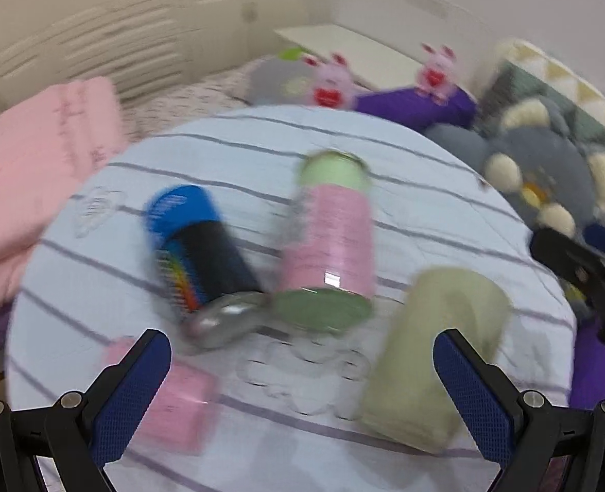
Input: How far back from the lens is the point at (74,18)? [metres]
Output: Depth: 0.974 metres.
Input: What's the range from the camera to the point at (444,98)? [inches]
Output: Depth: 28.4 inches.
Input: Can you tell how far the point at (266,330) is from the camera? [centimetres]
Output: Roughly 22.6 centimetres from the viewpoint.
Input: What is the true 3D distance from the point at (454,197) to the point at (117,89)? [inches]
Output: Roughly 72.7 inches in a straight line.
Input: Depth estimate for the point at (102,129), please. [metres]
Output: Somewhere near 0.806 metres.
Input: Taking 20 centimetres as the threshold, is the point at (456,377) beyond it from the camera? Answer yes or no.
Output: no
